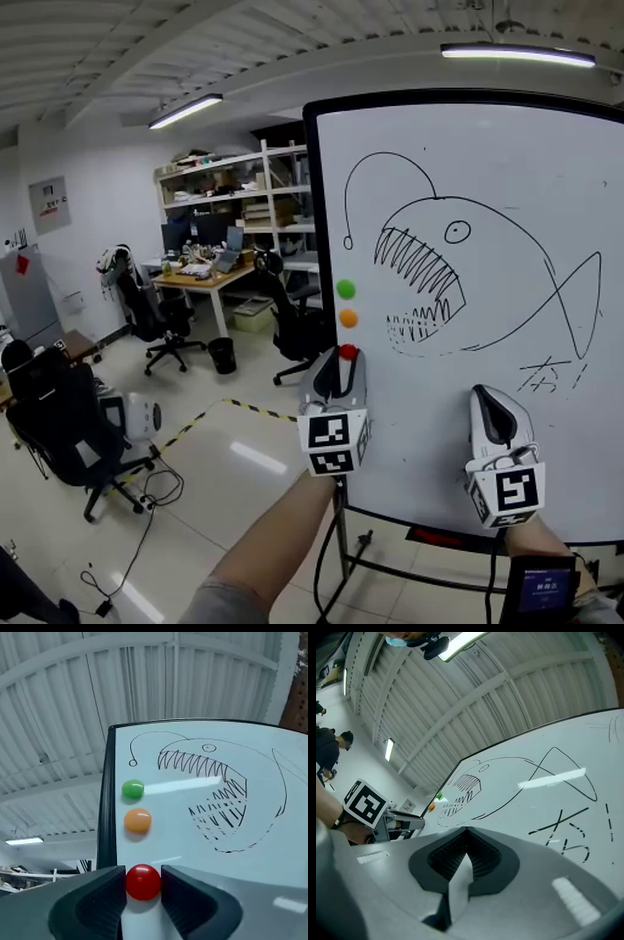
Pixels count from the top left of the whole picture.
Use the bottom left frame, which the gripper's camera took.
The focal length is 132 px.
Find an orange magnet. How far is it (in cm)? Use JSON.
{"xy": [138, 821], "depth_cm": 13.7}
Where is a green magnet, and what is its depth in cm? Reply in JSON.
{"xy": [132, 790], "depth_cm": 16.8}
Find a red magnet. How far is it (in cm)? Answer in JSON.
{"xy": [143, 881], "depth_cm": 9.9}
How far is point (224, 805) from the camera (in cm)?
14.9
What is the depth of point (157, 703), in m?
1.26
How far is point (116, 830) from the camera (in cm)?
14.1
